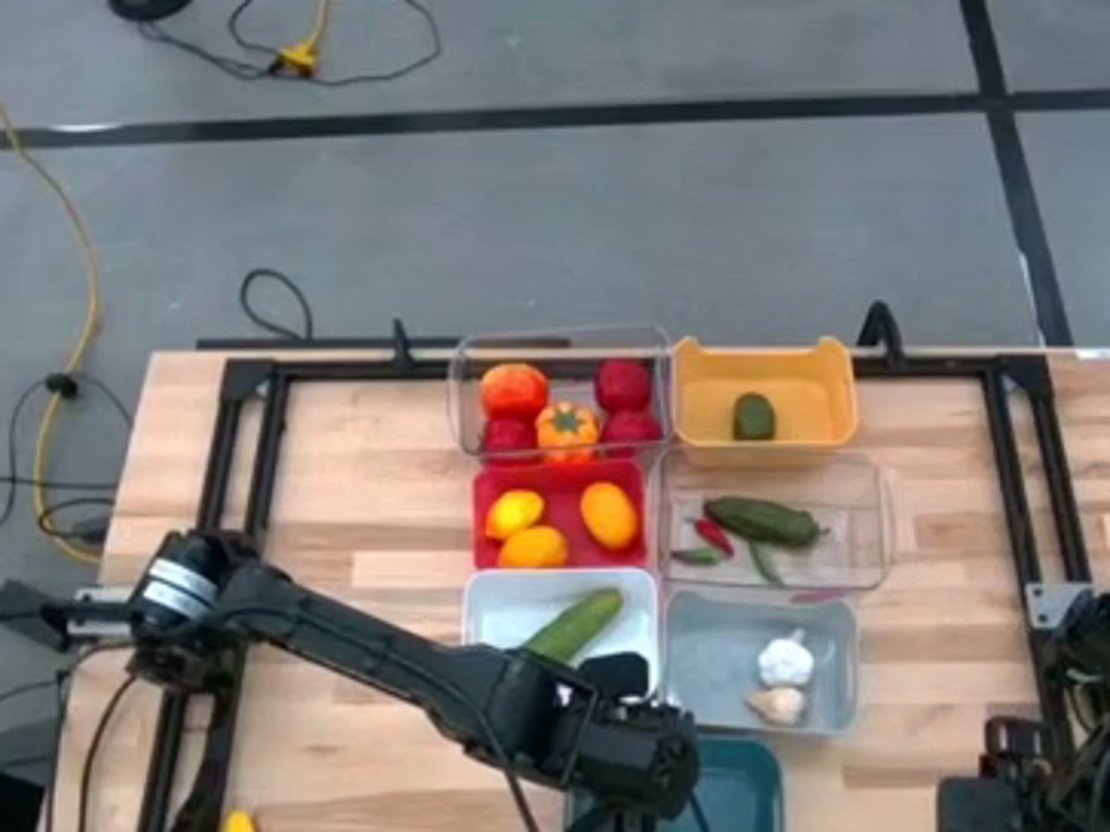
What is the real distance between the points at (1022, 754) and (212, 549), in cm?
64.8
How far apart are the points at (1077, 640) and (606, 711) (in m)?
0.448
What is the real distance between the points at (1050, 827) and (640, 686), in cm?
32.3
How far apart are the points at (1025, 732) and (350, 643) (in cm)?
53.7
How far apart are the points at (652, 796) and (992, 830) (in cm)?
26.7
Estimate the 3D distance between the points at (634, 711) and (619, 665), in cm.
4.2
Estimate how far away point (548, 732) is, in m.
0.703
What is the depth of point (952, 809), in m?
0.736
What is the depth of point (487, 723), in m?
0.639
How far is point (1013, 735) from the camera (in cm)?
78.9
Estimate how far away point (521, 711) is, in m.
0.646
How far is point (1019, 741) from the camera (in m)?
0.787
